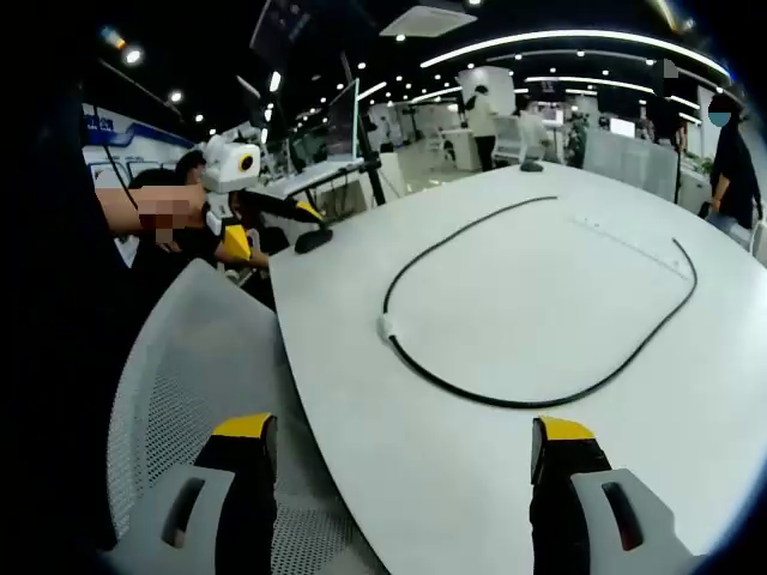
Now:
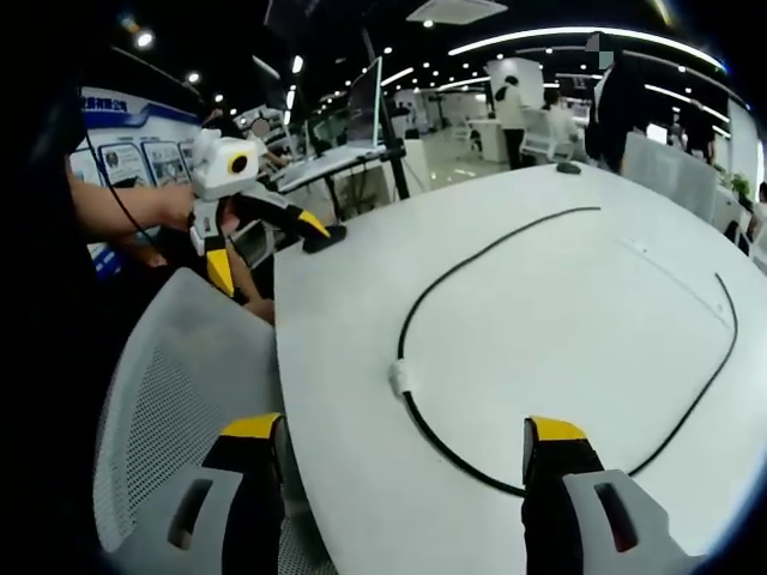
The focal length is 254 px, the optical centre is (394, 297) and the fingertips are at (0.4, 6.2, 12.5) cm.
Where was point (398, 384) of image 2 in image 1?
[385, 331]
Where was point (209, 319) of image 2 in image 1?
[218, 310]
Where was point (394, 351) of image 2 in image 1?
[380, 312]
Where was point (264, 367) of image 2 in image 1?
[270, 348]
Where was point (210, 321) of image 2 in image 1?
[219, 312]
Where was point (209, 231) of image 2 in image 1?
[224, 214]
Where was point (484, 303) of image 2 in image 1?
[456, 278]
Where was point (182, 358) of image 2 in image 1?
[194, 350]
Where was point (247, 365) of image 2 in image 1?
[255, 350]
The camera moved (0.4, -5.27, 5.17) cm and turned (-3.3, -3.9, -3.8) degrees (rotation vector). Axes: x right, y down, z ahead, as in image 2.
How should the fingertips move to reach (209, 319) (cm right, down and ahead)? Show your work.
Match in image 1: (218, 310)
Lens distortion: too large to triangulate
Estimated depth ~ 25.2 cm
Right of the camera ~ -22.8 cm
Down from the camera ~ 2.7 cm
From the fingertips = (right, down, depth) - fingertips = (-22.8, 2.7, 25.2) - (0.4, 6.2, 12.5) = (-23.2, -3.5, 12.7) cm
Would closing now pinch that exact spot? no
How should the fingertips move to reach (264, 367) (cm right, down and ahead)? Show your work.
Match in image 1: (270, 348)
Lens distortion: too large to triangulate
Estimated depth ~ 28.5 cm
Right of the camera ~ -16.6 cm
Down from the camera ~ 8.9 cm
From the fingertips = (right, down, depth) - fingertips = (-16.6, 8.9, 28.5) - (0.4, 6.2, 12.5) = (-17.0, 2.7, 16.0) cm
Would closing now pinch that exact spot? no
